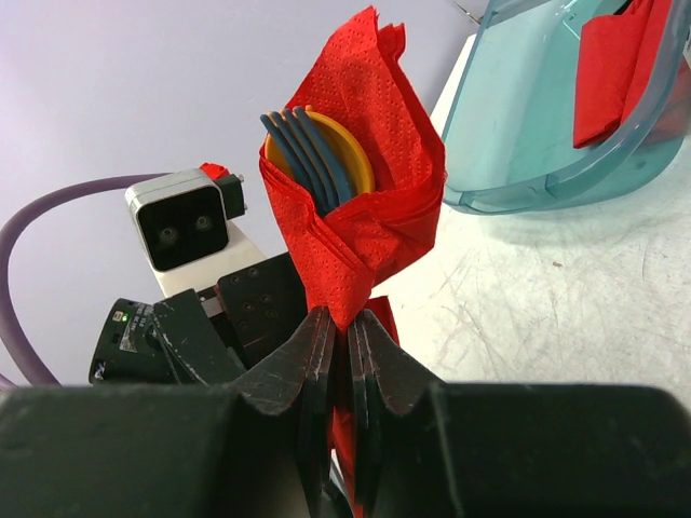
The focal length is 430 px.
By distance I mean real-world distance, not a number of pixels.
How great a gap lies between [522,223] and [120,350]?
15.62 inches

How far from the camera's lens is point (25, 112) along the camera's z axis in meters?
0.577

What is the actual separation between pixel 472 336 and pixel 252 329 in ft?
1.022

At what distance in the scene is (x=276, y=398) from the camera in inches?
2.77

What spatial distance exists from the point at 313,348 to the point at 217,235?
0.145 meters

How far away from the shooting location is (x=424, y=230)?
12.7 cm

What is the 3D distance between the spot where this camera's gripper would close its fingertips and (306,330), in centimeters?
3.6

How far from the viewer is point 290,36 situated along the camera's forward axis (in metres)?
0.672

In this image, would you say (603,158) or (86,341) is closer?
(603,158)

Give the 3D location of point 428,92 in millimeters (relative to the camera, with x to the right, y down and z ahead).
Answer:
(155, -303, 775)

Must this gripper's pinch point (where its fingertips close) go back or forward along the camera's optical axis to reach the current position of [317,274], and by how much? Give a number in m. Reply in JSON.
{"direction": "back", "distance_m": 0.018}

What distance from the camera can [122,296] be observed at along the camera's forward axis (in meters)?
0.679

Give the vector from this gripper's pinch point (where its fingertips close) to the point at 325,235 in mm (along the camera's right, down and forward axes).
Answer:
(-2, -25, -25)

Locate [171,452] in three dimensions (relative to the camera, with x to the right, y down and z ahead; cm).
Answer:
(-1.2, 1.4, 3.0)

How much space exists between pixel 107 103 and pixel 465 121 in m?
0.502

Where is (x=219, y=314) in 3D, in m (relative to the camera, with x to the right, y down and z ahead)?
(-0.060, 0.028, 0.207)

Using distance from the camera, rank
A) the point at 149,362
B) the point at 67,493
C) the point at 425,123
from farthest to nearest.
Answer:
1. the point at 149,362
2. the point at 425,123
3. the point at 67,493

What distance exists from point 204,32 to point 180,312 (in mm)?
586

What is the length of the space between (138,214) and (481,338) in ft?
1.175

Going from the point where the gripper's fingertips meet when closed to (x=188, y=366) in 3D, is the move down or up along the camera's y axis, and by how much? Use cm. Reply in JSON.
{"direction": "down", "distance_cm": 2.6}

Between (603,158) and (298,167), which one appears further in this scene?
(603,158)

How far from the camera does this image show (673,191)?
0.331m

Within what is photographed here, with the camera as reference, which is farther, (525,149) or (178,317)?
(525,149)

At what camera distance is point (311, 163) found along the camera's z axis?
0.129 meters

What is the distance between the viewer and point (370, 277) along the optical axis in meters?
0.126

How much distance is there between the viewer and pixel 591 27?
1.483 feet

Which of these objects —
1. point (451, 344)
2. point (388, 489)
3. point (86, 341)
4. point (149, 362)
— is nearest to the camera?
point (388, 489)
